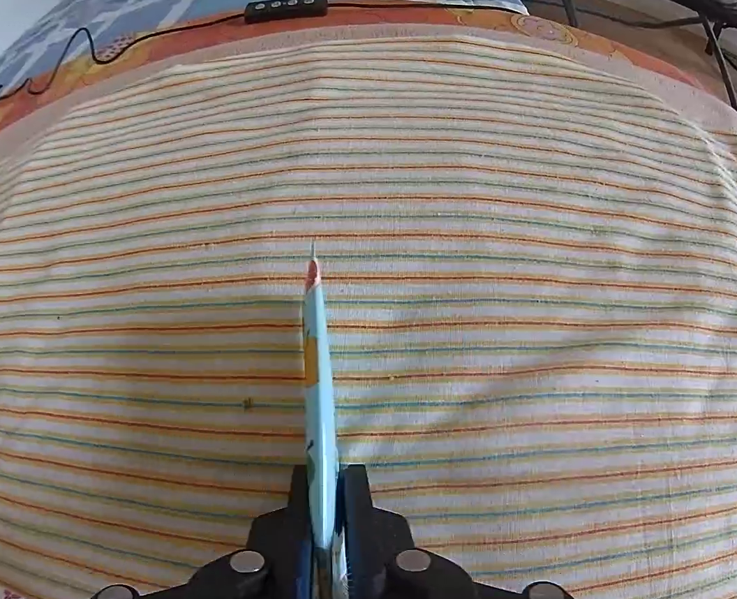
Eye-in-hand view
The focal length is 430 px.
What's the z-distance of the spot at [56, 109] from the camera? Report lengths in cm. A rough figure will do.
24
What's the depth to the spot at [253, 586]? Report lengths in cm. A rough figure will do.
6
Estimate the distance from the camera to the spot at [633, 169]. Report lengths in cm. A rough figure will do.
18
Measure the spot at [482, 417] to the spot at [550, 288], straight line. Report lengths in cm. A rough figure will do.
5
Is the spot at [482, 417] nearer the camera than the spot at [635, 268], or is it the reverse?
spot at [482, 417]
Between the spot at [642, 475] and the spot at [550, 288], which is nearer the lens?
spot at [642, 475]
